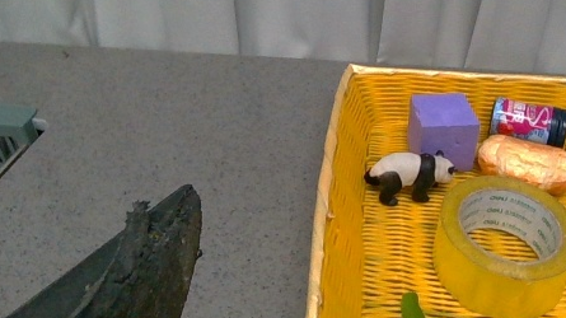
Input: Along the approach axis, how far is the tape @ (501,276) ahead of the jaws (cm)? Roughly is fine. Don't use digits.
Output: eighteen centimetres
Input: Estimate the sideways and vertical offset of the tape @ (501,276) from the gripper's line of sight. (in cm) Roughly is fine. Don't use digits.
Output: nine centimetres to the right, twenty-two centimetres down
